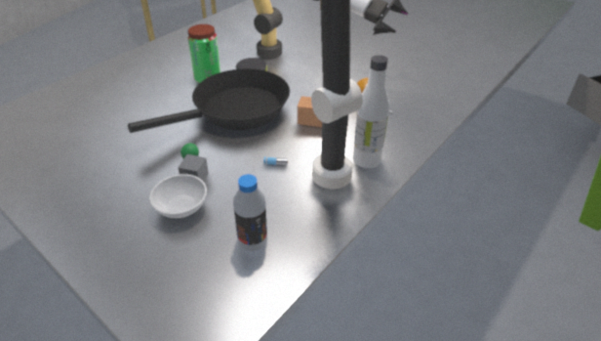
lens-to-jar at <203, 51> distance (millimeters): 1131
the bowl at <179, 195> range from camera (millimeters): 865
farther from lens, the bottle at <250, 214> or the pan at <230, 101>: pan
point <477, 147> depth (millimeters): 2086
